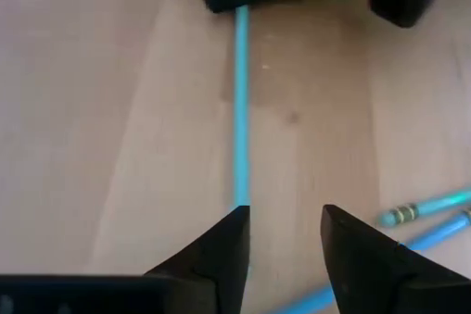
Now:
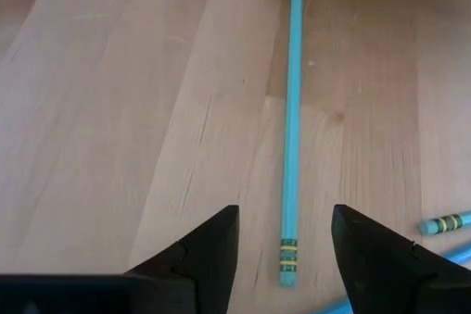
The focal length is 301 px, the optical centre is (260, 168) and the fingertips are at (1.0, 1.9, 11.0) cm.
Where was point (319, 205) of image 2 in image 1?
[276, 199]
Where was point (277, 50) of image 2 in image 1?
[229, 57]
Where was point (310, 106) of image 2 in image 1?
[263, 107]
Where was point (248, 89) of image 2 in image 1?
[202, 96]
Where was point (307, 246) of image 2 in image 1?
[265, 240]
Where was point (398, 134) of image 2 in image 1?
[354, 131]
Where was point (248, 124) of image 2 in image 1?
[205, 129]
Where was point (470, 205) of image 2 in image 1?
[426, 194]
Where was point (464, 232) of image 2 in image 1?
[421, 221]
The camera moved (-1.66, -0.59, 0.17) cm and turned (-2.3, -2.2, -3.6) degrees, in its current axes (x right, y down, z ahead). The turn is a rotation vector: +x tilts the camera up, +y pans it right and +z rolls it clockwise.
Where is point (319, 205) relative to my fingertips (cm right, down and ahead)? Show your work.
In image 1: (276, 199)
Lens distortion: small
Without the rotation = (276, 199) rotated by (2.3, 2.2, 3.6) degrees = (286, 188)
Shift in x = 286 - 319 = -33 px
Pixels from centre = 286 - 260 = 26 px
Depth = (focal length * move right - pixels from centre * move ahead) / shift = (301 * (-1.66) - 26 * 0.17) / (-33) = (-499.66 - 4.42) / (-33) = -504.08 / (-33) = 15.3 cm
Right of the camera = (x - centre x) * depth / focal length = (319 - 260) * 15.3 / 301 = 3.0 cm
Down from the camera = (y - centre y) * depth / focal length = (205 - 168) * 15.3 / 301 = 1.9 cm
From the fingertips = (right, down, depth) - fingertips = (3.0, 1.9, 15.3) - (1.0, 1.9, 11.0) = (2.0, 0.0, 4.3) cm
Would the fingertips close on that exact spot? no
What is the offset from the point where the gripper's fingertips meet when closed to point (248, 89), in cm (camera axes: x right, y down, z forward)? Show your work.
In image 1: (202, 96)
Lens distortion: small
Without the rotation = (202, 96) rotated by (2.3, 2.2, 3.6) degrees = (218, 80)
Shift in x = 218 - 248 = -30 px
Pixels from centre = 218 - 260 = -42 px
Depth = (focal length * move right - pixels from centre * move ahead) / shift = (301 * (-1.66) - (-42) * 0.17) / (-30) = (-499.66 - (-7.14)) / (-30) = -492.52 / (-30) = 16.4 cm
Right of the camera = (x - centre x) * depth / focal length = (248 - 260) * 16.4 / 301 = -0.7 cm
Down from the camera = (y - centre y) * depth / focal length = (89 - 168) * 16.4 / 301 = -4.3 cm
From the fingertips = (right, down, depth) - fingertips = (-0.7, -4.3, 16.4) - (1.0, 1.9, 11.0) = (-1.7, -6.2, 5.4) cm
Would the fingertips close on that exact spot? no
